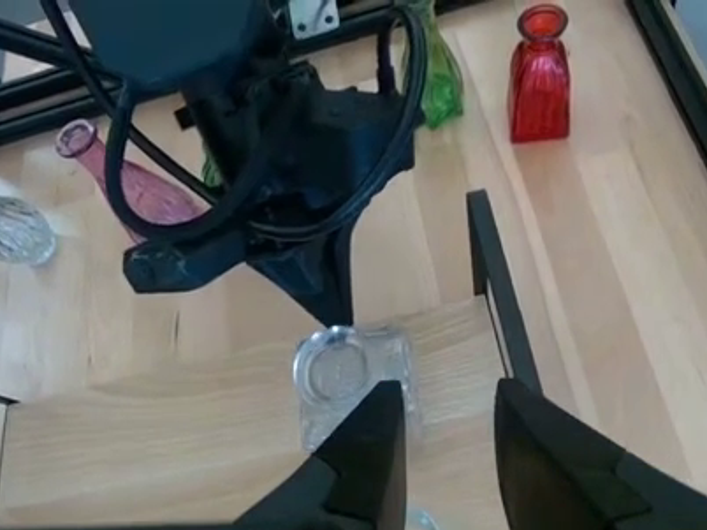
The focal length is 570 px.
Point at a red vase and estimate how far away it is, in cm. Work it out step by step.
Pixel: (540, 71)
Endpoints: (510, 73), (568, 73)
Size in the image = 568 - 510 = 58 px
Actual size ~ 4.7 cm
Depth = focal length * actual size / size in the image = 570 * 4.7 / 58 = 46.2 cm
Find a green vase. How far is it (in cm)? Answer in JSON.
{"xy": [444, 95], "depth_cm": 53.1}
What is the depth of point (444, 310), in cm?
42.8
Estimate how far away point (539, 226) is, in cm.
48.6
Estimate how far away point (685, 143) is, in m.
0.49
